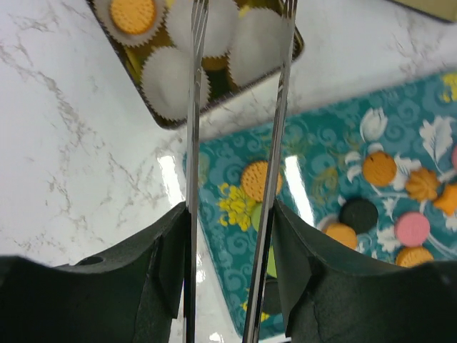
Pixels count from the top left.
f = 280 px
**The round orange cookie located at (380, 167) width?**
4.3 centimeters

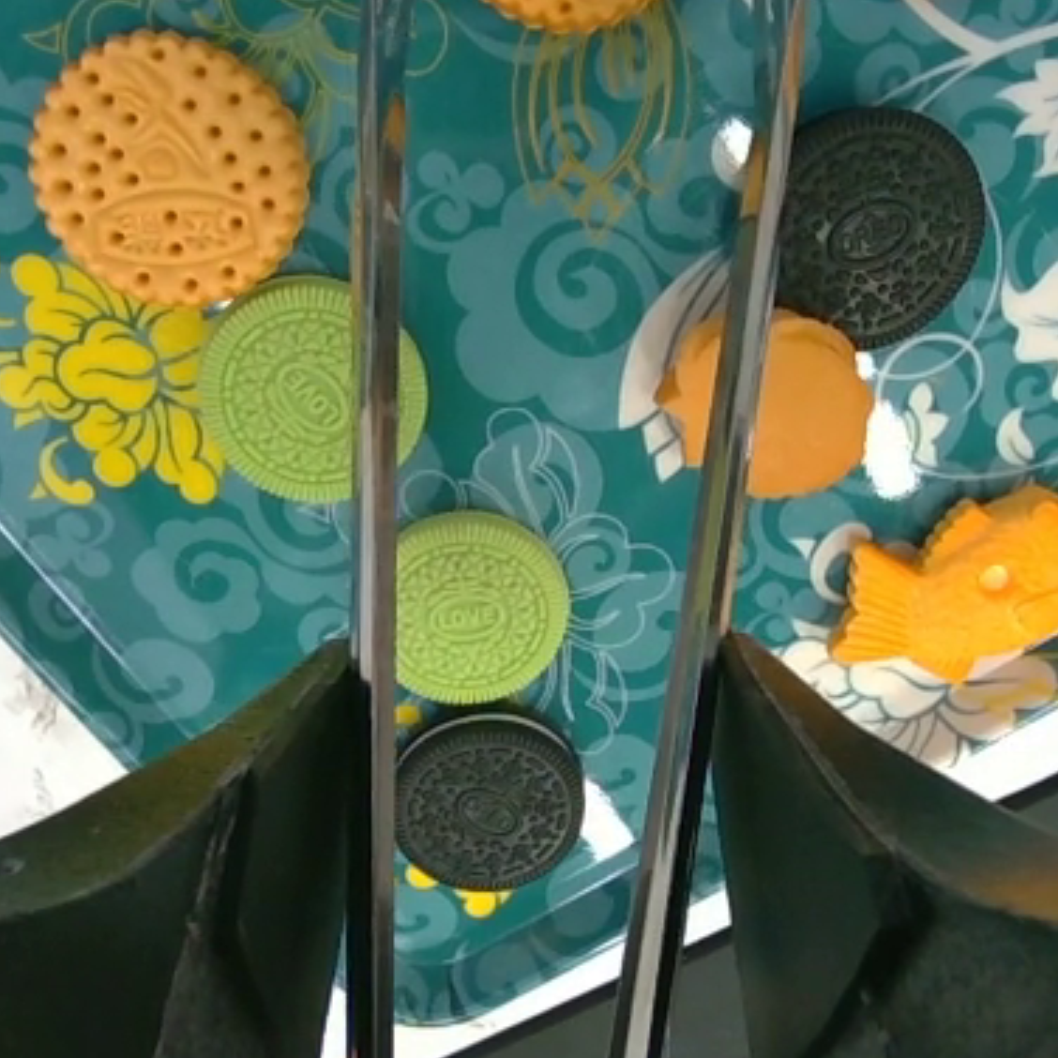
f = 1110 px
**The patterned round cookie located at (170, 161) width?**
4.7 centimeters

